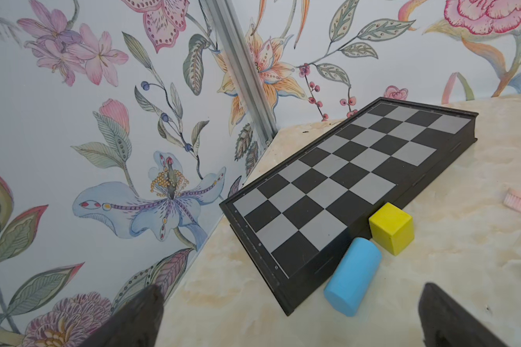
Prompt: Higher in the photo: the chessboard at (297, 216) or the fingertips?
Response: The chessboard at (297, 216).

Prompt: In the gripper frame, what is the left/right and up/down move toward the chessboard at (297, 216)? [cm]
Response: 0.5cm to the right, 9.9cm down.

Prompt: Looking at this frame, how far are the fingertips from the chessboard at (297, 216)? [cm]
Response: Roughly 18.9cm.

